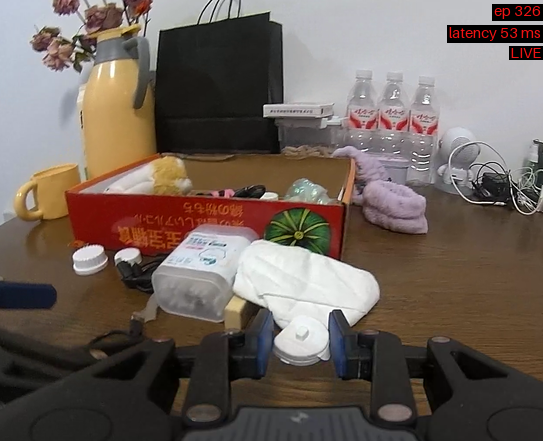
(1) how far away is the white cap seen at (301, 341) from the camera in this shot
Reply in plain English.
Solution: The white cap seen at (301, 341) lies at roughly 0.134 metres from the camera.
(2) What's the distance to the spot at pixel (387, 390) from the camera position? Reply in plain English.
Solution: The z-distance from the camera to the spot at pixel (387, 390) is 0.061 metres.
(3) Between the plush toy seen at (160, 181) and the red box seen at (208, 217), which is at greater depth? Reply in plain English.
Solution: Given the plush toy seen at (160, 181) and the red box seen at (208, 217), the farther one from the lens is the plush toy.
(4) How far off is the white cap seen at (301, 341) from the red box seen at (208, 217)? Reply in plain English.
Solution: The straight-line distance between the red box seen at (208, 217) and the white cap seen at (301, 341) is 0.184 metres.
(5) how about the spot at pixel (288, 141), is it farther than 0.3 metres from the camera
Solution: yes
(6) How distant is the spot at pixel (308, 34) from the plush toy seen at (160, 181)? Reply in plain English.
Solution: The vector from the plush toy seen at (160, 181) to the spot at pixel (308, 34) has a length of 0.465 metres.
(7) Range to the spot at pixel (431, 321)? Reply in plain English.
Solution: The spot at pixel (431, 321) lies at roughly 0.224 metres from the camera.
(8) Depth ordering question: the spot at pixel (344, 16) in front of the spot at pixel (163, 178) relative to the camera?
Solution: no
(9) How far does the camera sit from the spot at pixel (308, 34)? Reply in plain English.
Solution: Measured from the camera, the spot at pixel (308, 34) is 0.603 metres away.
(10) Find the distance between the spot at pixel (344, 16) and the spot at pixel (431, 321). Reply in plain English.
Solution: Measured point to point, the spot at pixel (344, 16) and the spot at pixel (431, 321) are 0.612 metres apart.
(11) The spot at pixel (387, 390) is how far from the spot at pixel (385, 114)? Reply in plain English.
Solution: Straight-line distance, the spot at pixel (385, 114) to the spot at pixel (387, 390): 0.603 metres.
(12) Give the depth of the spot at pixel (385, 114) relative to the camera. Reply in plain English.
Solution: The camera sees the spot at pixel (385, 114) at a depth of 0.578 metres.
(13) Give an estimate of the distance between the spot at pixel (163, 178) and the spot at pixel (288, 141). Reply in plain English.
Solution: Taking depth into account, the spot at pixel (163, 178) and the spot at pixel (288, 141) are 0.277 metres apart.
